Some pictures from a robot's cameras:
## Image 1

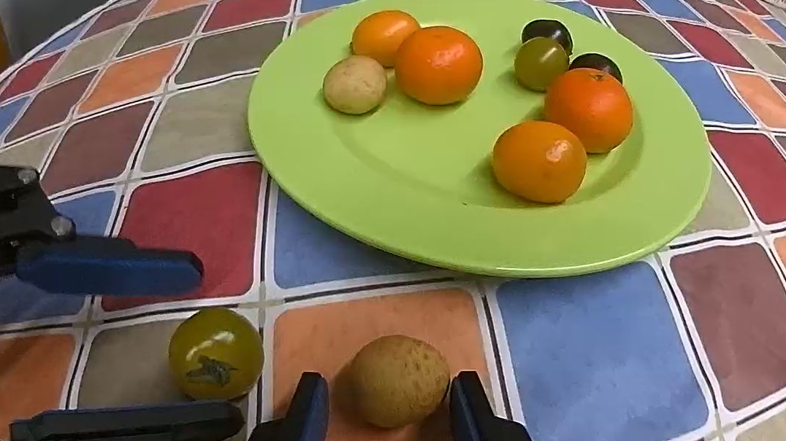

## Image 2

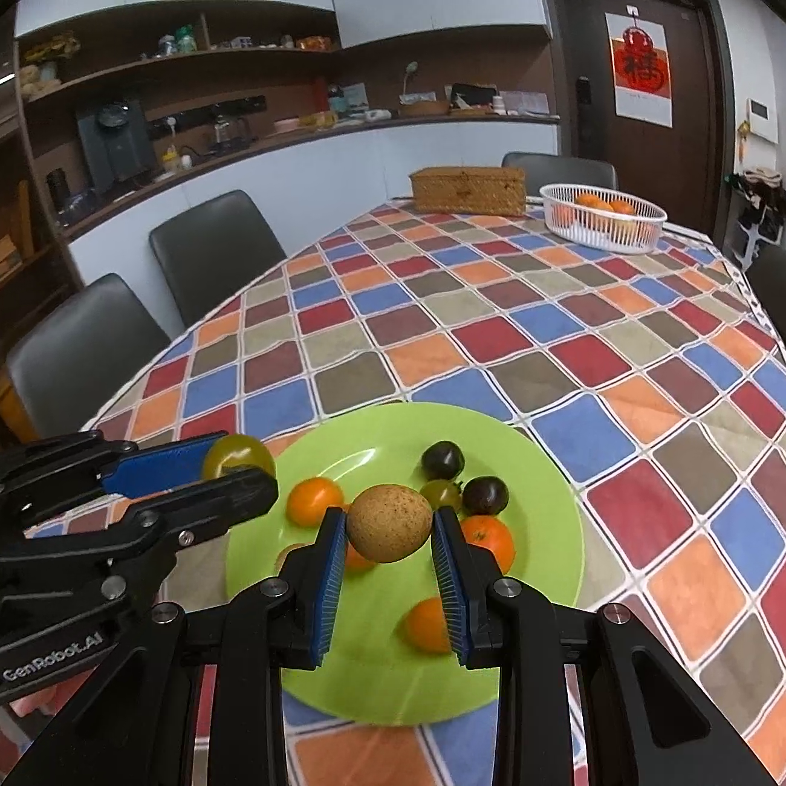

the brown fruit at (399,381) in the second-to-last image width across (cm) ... 2.9
